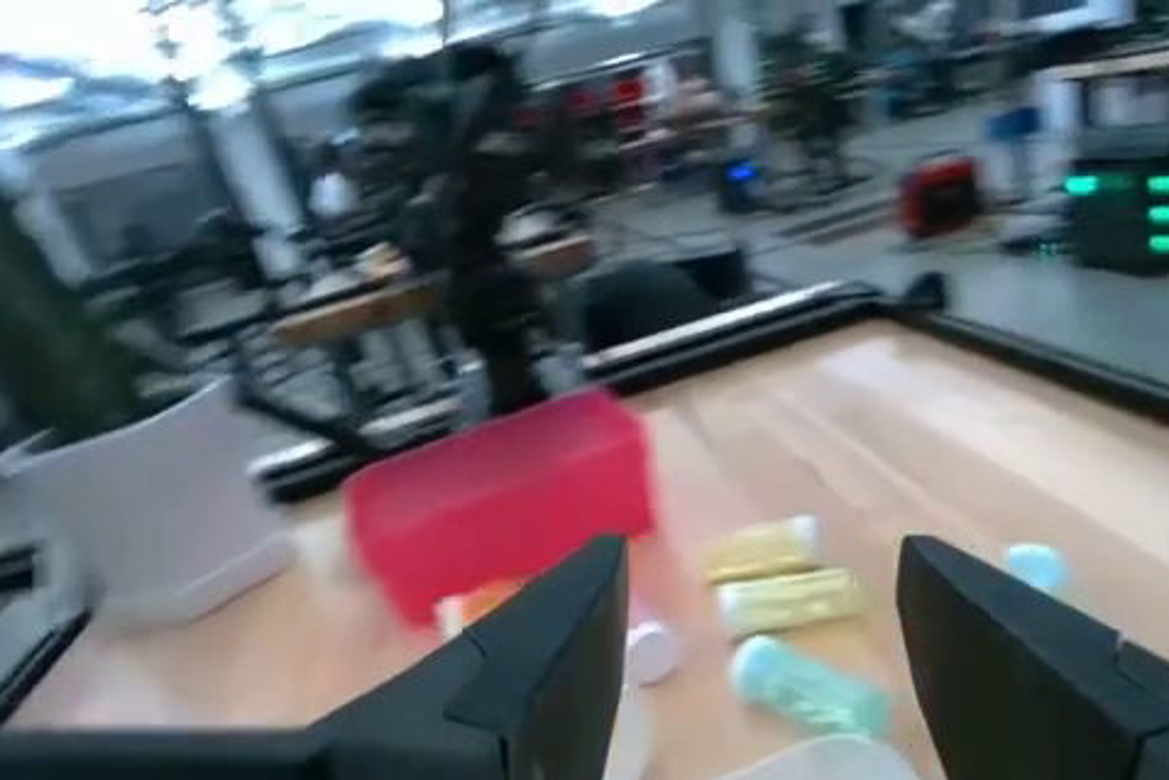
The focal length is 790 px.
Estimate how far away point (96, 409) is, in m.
0.512
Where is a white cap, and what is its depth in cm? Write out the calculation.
Position in the image: (651, 639)
Endpoints: (651, 622), (651, 683)
Size in pixels = 683 - 622 = 61 px
True size ≈ 2.9 cm
Distance from the camera = focal length * true size / size in pixels = 790 * 2.9 / 61 = 37.6 cm
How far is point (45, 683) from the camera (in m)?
0.505
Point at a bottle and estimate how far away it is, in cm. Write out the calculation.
Position in the image: (781, 680)
Endpoints: (735, 658), (885, 729)
Size in pixels = sqrt((885 - 735)^2 + (729 - 658)^2) = 166 px
True size ≈ 6.7 cm
Distance from the camera = focal length * true size / size in pixels = 790 * 6.7 / 166 = 31.9 cm
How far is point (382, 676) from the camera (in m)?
0.424
